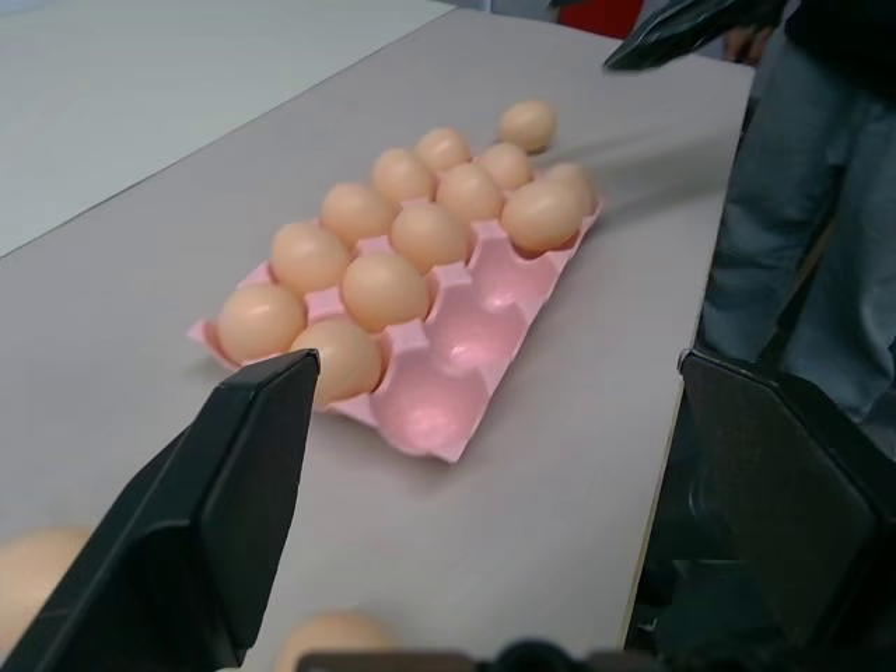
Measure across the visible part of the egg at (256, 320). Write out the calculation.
True span ≈ 3.7 cm
Edge pixels: (217, 331), (303, 309)
Span in the image = √((303 − 217)² + (331 − 309)²) = 89 px
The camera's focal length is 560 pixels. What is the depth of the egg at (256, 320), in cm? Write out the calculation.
Distance = focal length × true span / span in the image = 560 × 3.7 / 89 = 23.3 cm
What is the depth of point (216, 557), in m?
0.062
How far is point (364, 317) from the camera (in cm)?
24.9
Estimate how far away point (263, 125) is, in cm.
43.4
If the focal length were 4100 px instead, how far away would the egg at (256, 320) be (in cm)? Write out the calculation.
Distance = focal length × true span / span in the image = 4100 × 3.7 / 89 = 170.4 cm
